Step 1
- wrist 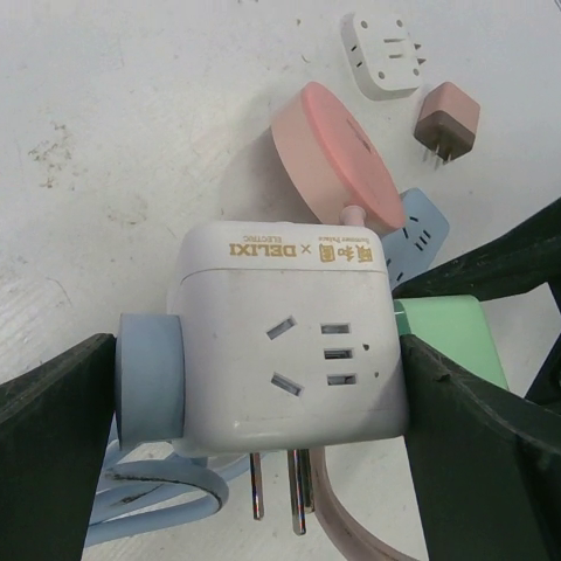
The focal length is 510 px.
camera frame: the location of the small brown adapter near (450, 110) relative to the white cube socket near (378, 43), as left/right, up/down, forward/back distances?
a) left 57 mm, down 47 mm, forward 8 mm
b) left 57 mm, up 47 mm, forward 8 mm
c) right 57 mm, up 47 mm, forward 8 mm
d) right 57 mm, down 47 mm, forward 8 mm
d

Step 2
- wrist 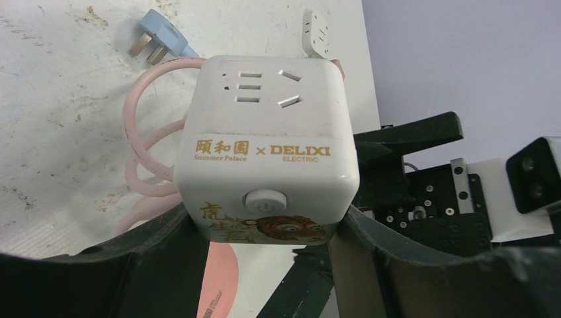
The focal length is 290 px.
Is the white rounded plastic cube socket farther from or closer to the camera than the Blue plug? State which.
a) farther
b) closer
b

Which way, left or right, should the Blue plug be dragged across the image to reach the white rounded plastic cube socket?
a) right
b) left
a

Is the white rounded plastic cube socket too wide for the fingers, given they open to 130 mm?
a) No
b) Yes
a

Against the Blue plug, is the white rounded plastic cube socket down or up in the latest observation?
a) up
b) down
b

